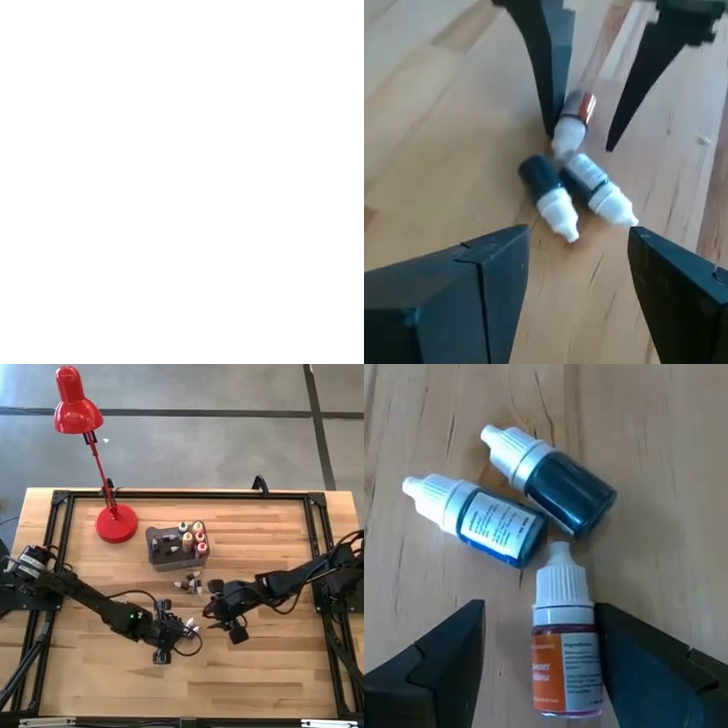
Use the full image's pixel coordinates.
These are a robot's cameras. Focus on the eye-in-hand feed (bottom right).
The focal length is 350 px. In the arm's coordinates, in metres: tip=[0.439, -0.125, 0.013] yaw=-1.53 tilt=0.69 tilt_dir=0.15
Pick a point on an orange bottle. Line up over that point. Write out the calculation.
Orange bottle: pixel (566, 656)
Going straight down, the gripper lands at: (547, 619)
Offset right in the image ≈ 0.005 m
Offset up in the image ≈ -0.011 m
Image right, in the arm's axes = (cos(yaw), sin(yaw)) = (cos(-1.53), sin(-1.53)) = (0.041, -0.999)
Image up, in the arm's axes = (-sin(yaw), cos(yaw)) = (0.999, 0.041)
Move = offset right × image right + offset up × image up = 0.005 × (0.041, -0.999) + (-0.011) × (0.999, 0.041) = (-0.011, -0.005) m
Goal = tip + move = (0.439, -0.125) + (-0.011, -0.005) = (0.428, -0.130) m
Distance to move = √((-0.011)² + (-0.005)²) = 0.012 m
Lined up before the move (within 0.02 m)? 0.012 < 0.02, so yes
